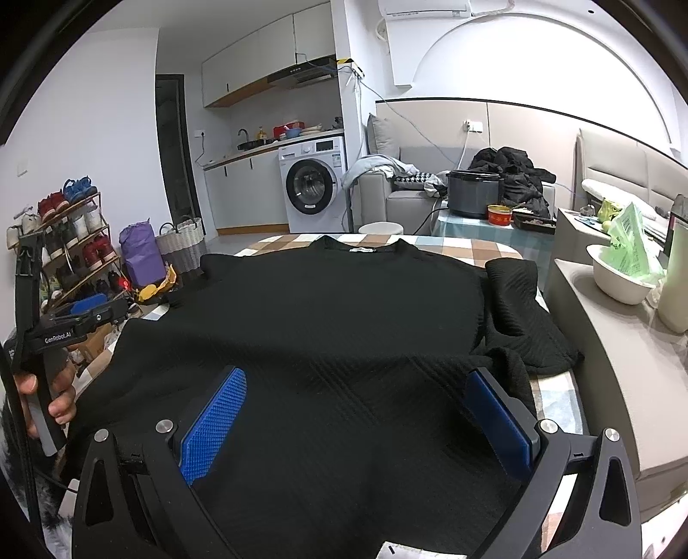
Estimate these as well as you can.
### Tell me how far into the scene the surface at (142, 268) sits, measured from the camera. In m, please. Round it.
1.31

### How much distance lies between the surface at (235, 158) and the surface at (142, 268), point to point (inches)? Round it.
70

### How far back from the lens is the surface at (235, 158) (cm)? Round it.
245

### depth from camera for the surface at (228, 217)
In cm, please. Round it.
285

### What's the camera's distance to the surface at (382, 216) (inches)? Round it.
77

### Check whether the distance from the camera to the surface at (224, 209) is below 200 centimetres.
No.

